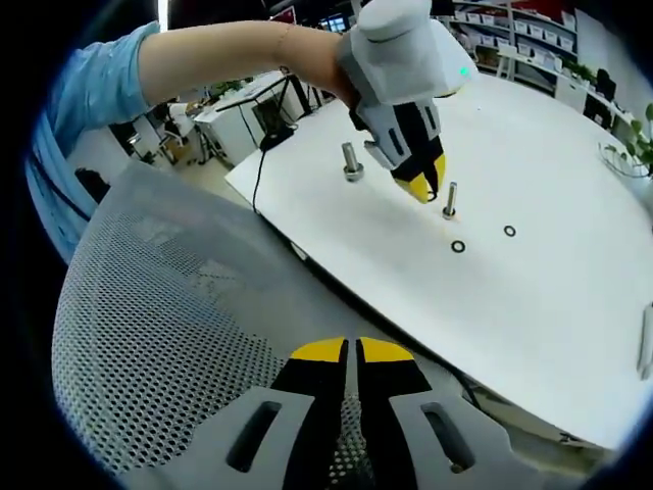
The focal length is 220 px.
Quick one: depth of the spot at <430, 92>, in millimeters?

92 millimeters, roughly.

Quick one: depth of the spot at <431, 243>, in millimeters?

261 millimeters, roughly.

Quick one: depth of the spot at <498, 217>, in millimeters?

249 millimeters, roughly.

Quick one: depth of the spot at <355, 289>, in millimeters?

255 millimeters, roughly.

Quick one: depth of the spot at <307, 158>, in millimeters?

457 millimeters, roughly.

